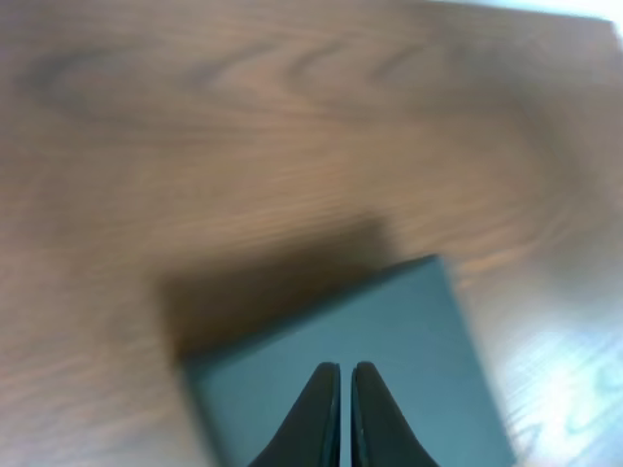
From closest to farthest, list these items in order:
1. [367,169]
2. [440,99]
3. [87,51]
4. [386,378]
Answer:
[386,378]
[87,51]
[367,169]
[440,99]

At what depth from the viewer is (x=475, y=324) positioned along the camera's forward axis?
17.69 inches

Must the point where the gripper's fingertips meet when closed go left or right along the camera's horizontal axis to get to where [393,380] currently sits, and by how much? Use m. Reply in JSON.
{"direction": "right", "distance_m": 0.051}

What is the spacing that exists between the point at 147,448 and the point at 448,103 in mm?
468

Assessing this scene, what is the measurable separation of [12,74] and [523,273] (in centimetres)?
53.5

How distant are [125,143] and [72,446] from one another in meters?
0.206

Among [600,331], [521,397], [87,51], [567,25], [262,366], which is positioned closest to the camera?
[262,366]

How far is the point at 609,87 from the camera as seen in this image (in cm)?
73.8

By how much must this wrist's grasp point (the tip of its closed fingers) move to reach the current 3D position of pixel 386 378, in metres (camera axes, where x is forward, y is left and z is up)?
(0.192, -0.045, -0.066)

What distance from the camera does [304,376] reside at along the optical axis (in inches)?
10.24

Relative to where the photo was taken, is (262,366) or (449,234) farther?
(449,234)

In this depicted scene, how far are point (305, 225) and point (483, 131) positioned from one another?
29.9cm

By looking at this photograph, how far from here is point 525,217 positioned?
53.2cm

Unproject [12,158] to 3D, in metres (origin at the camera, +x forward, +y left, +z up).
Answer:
(0.290, 0.195, 0.049)

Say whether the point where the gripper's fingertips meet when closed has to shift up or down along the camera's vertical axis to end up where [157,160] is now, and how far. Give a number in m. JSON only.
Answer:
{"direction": "up", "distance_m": 0.090}

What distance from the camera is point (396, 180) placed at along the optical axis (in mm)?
441

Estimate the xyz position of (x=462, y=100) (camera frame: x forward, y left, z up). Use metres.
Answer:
(0.524, -0.194, 0.170)

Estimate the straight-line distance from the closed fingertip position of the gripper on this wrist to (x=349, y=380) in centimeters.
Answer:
19.0

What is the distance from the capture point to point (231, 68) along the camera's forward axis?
0.380 m

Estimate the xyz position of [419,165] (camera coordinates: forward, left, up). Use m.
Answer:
(0.462, -0.122, 0.076)

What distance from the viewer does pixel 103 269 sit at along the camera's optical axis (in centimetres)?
29.9

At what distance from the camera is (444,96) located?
1.664 feet

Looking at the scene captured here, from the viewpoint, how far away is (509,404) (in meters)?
0.447

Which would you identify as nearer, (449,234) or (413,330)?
(413,330)

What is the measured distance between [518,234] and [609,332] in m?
0.218

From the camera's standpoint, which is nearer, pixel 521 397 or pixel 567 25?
pixel 521 397

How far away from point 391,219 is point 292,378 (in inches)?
8.63
